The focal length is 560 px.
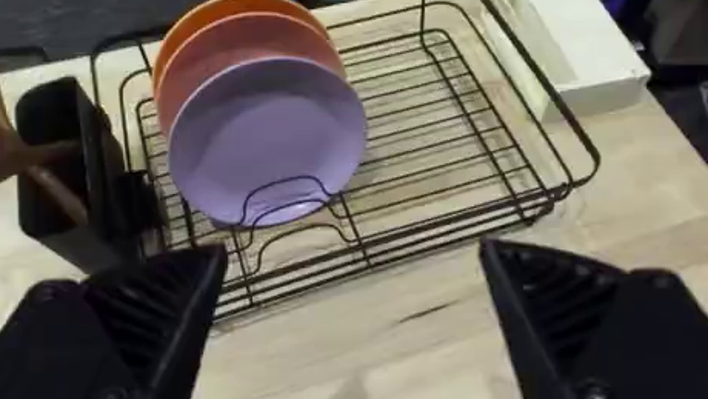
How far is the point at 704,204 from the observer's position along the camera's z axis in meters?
0.57

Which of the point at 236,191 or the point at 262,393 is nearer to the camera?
the point at 262,393

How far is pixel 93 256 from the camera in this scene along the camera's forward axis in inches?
17.28

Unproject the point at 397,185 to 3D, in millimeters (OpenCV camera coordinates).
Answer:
(45, -14, 576)

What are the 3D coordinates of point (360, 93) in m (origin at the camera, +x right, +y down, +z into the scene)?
(0.008, -0.121, 0.641)

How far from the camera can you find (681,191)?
58.2cm

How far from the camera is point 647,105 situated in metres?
0.64

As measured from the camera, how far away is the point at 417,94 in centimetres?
64.0

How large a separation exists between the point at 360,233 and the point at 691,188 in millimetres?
346

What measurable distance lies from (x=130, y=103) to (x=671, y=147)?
59.8 cm

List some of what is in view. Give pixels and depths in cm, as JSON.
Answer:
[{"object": "lilac plate", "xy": [270, 137], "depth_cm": 50.3}, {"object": "rack", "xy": [464, 130], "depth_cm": 61.4}, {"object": "orange plate", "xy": [231, 22], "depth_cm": 45.7}]

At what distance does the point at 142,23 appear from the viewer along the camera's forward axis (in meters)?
1.99

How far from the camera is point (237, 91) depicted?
461 mm

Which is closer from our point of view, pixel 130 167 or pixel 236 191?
pixel 236 191

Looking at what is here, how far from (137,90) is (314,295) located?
329mm

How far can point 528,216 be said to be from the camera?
1.826ft

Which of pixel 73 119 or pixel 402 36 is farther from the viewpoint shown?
pixel 402 36

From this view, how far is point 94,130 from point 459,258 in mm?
345
